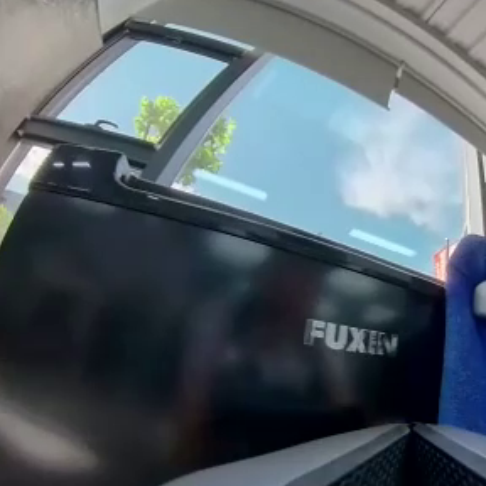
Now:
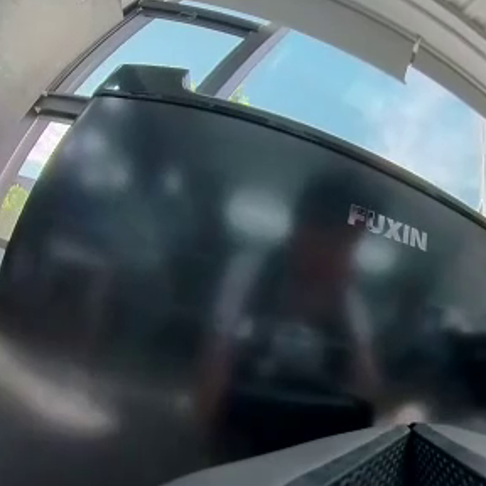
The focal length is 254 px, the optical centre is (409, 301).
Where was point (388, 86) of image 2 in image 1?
[372, 113]
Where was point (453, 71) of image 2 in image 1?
[436, 95]
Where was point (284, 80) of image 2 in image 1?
[267, 106]
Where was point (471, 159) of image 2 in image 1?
[455, 183]
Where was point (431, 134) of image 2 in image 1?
[414, 159]
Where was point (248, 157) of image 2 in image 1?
[187, 272]
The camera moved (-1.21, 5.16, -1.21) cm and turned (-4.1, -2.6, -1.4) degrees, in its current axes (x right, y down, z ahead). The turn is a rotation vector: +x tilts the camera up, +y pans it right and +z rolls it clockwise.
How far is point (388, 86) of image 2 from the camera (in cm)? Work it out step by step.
Same point in image 1: (372, 113)
Lens distortion: too large to triangulate
Depth by eye ~ 132.8 cm
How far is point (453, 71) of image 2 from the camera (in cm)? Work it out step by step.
Same point in image 1: (436, 95)
Lens distortion: too large to triangulate
Depth by eye ~ 159.1 cm
